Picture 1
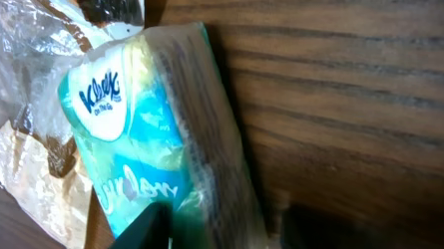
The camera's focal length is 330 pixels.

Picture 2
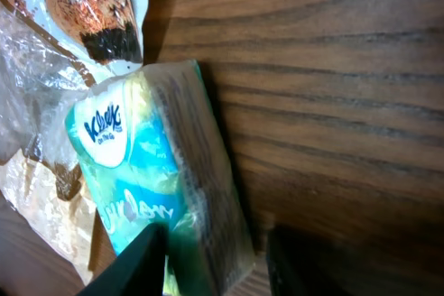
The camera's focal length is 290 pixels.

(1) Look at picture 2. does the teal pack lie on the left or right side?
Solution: Left.
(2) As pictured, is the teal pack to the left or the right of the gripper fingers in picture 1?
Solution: Left.
